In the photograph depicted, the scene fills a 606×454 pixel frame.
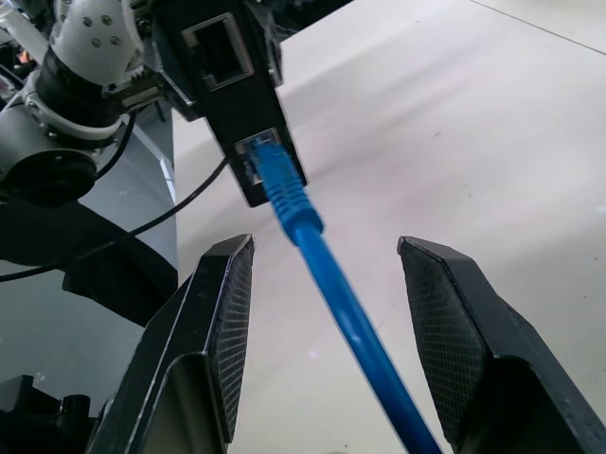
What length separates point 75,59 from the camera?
0.21 meters

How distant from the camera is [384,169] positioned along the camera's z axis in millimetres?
286

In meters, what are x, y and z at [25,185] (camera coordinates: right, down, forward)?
(-0.185, -0.028, 0.249)

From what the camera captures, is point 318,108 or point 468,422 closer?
point 468,422

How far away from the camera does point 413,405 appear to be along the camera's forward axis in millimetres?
63

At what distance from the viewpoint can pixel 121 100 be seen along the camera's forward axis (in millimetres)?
237

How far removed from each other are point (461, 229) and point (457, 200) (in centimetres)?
2.3

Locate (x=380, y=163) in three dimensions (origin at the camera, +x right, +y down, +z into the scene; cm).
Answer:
(6.4, -5.0, 29.3)

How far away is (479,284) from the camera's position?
6.8cm

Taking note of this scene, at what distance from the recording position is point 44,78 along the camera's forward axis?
0.22 meters

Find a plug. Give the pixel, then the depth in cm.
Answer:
[274, 176], 10.2 cm

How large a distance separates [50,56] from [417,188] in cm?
24.3

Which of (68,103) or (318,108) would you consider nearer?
(68,103)

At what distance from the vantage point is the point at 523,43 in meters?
0.31

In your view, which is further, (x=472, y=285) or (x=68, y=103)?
(x=68, y=103)

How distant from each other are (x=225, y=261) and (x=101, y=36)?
0.632 feet

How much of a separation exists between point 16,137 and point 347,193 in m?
0.23

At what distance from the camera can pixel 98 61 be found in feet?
0.69
